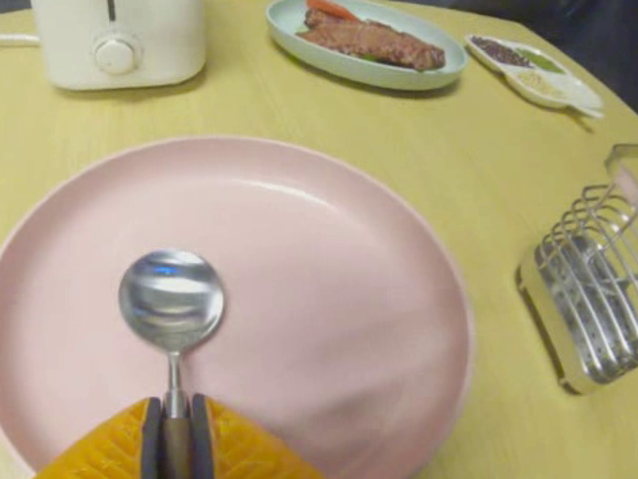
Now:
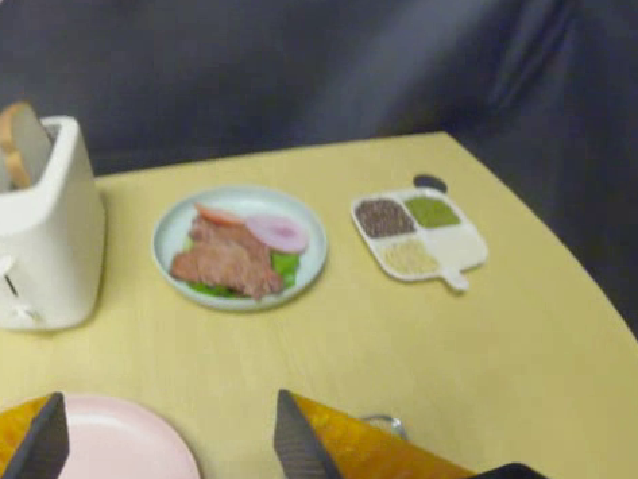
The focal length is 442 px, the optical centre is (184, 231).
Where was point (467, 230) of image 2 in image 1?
[576, 82]
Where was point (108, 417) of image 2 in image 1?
[253, 174]
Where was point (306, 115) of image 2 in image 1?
out of view
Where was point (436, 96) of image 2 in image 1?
out of view
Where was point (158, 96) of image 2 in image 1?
out of view
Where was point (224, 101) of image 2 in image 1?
out of view
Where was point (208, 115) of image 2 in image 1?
out of view
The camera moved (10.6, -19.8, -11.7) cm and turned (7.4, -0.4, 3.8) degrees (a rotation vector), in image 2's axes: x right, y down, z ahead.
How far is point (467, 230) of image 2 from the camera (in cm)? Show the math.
Same point in image 1: (576, 82)
Lens distortion: too large to triangulate
Depth ≈ 50.2 cm
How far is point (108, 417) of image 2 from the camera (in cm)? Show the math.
Same point in image 1: (253, 174)
Lens distortion: too large to triangulate
Depth ≈ 35.9 cm
